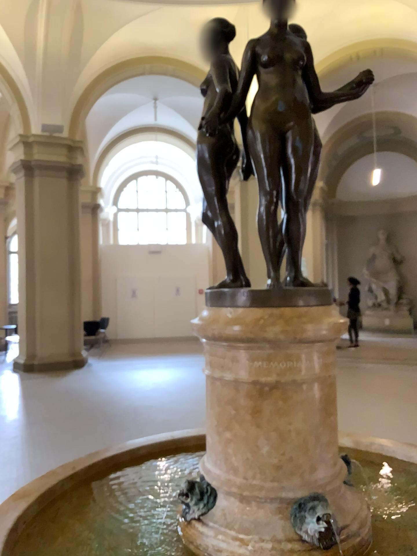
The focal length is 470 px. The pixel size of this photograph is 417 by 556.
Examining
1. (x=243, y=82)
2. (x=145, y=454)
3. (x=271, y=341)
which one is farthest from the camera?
(x=145, y=454)

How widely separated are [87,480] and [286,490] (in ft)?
3.37

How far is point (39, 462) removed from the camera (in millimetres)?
4191

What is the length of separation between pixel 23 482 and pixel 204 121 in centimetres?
359

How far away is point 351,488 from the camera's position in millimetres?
1595

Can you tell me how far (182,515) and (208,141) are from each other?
47.6 inches

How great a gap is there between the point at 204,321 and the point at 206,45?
0.97 m

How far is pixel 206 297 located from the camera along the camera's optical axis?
1.56 m

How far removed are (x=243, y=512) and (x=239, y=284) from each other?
28.5 inches

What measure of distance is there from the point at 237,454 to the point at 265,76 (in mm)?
1180

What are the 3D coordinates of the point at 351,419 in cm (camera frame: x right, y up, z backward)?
(96, -96, -315)

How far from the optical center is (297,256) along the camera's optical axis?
160 centimetres

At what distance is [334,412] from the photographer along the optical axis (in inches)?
60.0

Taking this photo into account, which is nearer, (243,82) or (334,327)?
(334,327)

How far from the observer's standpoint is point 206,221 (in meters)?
1.65

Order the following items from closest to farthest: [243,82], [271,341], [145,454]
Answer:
[271,341], [243,82], [145,454]

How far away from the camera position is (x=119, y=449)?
2234mm

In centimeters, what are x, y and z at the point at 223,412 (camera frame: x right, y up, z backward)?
(5, -43, -147)

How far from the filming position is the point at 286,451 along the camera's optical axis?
55.6 inches

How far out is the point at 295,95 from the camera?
1459mm

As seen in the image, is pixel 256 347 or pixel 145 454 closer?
pixel 256 347

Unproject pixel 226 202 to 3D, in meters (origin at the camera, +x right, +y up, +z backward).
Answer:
(0.06, 0.26, -1.63)

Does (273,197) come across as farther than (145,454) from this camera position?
No
